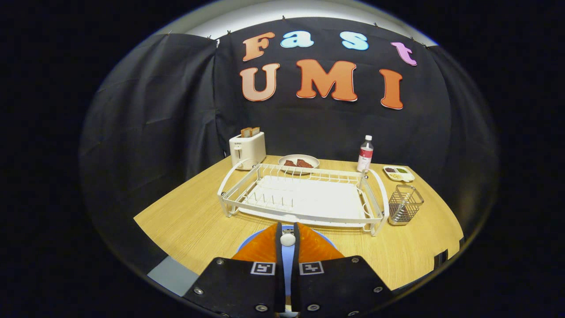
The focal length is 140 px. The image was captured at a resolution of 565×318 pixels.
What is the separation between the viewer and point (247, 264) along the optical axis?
62 millimetres

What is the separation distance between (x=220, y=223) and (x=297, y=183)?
29.5cm

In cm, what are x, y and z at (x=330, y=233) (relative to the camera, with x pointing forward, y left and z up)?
(26.5, -9.5, -16.9)

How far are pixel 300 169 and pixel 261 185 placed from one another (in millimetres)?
154

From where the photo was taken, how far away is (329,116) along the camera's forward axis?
0.74 m

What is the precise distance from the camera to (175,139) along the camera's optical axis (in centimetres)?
63.8

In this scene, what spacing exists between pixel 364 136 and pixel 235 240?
81.8 cm

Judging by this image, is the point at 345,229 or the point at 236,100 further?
the point at 236,100

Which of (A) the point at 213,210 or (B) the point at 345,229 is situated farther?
(A) the point at 213,210

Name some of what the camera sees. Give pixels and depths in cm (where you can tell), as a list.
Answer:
- wire basket (404,205)
- small divided dish (398,173): 53.5 cm
- white dish rack (304,198): 41.8 cm
- bottle (365,154): 54.6 cm
- white toaster (247,150): 57.6 cm
- blue plate (245,242)

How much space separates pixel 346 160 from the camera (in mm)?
817

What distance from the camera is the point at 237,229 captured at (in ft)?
0.95

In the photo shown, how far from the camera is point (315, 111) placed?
29.60 inches

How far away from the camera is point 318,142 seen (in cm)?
82.3

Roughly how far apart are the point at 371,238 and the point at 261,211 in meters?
0.25

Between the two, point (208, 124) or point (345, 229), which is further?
point (208, 124)

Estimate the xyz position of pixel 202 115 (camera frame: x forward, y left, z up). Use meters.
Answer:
(0.757, 0.534, 0.363)

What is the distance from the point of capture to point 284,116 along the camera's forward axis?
81.4cm
